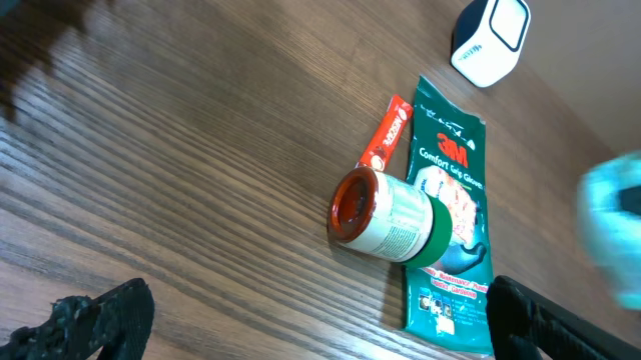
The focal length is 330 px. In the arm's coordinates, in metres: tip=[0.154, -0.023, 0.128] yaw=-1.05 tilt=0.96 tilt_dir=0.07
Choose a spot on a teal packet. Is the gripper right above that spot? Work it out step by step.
Teal packet: at (448, 285)
Going straight down, the gripper lands at: (203, 301)
Error right in the image ≈ 0.229 m
Error up in the image ≈ 0.018 m
Image right, in the arm's axes = (cos(yaw), sin(yaw)) = (cos(-1.05), sin(-1.05)) = (0.498, -0.867)
Image up, in the arm's axes = (-sin(yaw), cos(yaw)) = (0.867, 0.498)
Move = error right × image right + error up × image up = 0.229 × (0.498, -0.867) + 0.018 × (0.867, 0.498) = (0.130, -0.190) m
New position = tip + move = (0.154, -0.023) + (0.130, -0.190) = (0.284, -0.213) m
Distance to move = √(0.130² + (-0.190)²) = 0.230 m
Lined up (within 0.02 m)? 0.230 ≥ 0.02, so no
